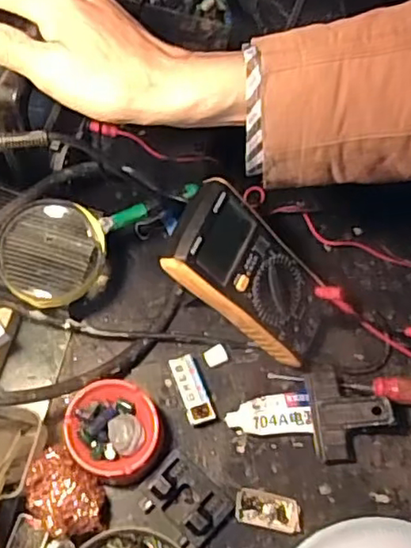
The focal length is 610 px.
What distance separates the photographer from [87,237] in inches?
21.13

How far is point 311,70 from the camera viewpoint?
36.1 centimetres

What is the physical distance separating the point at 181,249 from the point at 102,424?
0.162 m

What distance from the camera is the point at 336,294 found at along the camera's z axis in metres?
0.551

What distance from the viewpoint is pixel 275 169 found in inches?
15.77

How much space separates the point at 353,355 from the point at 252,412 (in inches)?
4.52

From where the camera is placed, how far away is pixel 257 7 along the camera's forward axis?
20.82 inches

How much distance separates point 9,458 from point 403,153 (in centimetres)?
35.9

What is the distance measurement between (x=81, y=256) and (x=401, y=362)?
30.7cm

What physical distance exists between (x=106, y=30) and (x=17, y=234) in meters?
0.227

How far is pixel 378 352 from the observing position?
583mm

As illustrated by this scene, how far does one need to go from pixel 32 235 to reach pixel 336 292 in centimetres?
27.3

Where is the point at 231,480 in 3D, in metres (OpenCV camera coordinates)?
(0.021, 0.180, 0.527)

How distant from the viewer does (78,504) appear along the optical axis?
0.464 metres

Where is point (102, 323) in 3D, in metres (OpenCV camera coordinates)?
(-0.101, 0.048, 0.574)

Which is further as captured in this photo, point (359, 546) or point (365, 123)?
point (359, 546)

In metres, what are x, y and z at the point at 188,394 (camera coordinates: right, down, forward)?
(-0.016, 0.108, 0.536)

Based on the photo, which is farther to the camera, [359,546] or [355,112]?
[359,546]

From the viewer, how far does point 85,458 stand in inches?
19.27

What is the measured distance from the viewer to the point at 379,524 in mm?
472
